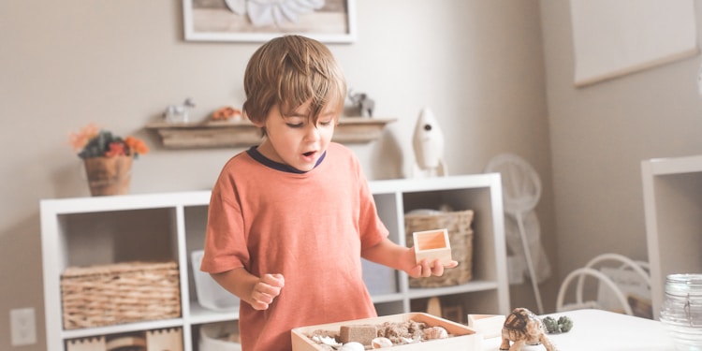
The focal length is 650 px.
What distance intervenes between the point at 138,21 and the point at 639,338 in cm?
204

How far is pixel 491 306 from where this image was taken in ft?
7.73

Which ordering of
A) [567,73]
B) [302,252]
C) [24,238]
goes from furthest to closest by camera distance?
[567,73] → [24,238] → [302,252]

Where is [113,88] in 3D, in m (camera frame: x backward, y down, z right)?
(-2.33, -0.31, -0.85)

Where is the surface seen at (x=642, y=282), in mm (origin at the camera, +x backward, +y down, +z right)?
(-2100, 346, 944)

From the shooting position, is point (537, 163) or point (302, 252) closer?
point (302, 252)

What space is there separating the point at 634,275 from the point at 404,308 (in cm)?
77

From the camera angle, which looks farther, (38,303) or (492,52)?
(492,52)

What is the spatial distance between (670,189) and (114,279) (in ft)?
5.25

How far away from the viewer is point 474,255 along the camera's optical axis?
243 cm

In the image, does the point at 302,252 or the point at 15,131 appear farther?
the point at 15,131

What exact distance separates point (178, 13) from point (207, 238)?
1.57 m

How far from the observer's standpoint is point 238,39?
7.99 feet

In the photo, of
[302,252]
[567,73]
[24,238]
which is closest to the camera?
[302,252]

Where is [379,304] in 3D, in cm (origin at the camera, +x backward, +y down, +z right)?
(-237, 47, 10)

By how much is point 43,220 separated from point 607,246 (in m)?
1.94

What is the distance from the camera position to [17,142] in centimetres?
224

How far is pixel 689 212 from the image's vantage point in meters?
1.70

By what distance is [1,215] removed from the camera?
7.27 ft

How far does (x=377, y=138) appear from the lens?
8.37 feet

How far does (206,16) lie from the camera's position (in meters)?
2.40

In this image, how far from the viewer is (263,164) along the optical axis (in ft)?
3.59

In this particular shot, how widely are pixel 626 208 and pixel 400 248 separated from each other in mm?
1472
